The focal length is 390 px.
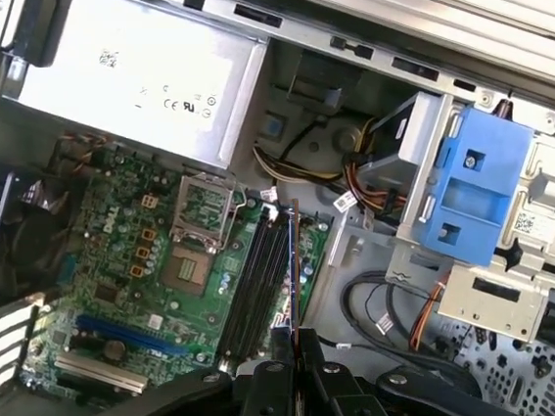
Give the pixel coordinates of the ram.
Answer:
(293, 276)

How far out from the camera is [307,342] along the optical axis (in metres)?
0.14

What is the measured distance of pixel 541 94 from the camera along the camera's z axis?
21.7cm

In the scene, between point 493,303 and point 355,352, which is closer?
point 493,303

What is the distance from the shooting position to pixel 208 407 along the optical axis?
98 mm

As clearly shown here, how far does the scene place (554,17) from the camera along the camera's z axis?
209 mm

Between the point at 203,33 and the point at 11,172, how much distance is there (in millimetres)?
142

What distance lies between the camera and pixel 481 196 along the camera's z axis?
224 mm

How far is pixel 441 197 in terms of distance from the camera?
21.7 centimetres

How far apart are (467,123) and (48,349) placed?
0.41 meters

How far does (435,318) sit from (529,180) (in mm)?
203

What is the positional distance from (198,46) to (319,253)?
0.717 ft

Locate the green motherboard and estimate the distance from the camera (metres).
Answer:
(140, 265), 0.367 metres

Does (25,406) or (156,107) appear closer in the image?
(156,107)

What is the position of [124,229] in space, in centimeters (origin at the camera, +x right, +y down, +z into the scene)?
(-14.3, 2.0, 35.8)

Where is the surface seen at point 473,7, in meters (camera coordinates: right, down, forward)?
(0.103, -0.106, 0.208)

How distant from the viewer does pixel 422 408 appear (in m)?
0.10

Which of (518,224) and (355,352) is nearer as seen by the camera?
(518,224)

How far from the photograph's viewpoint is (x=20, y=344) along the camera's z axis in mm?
356
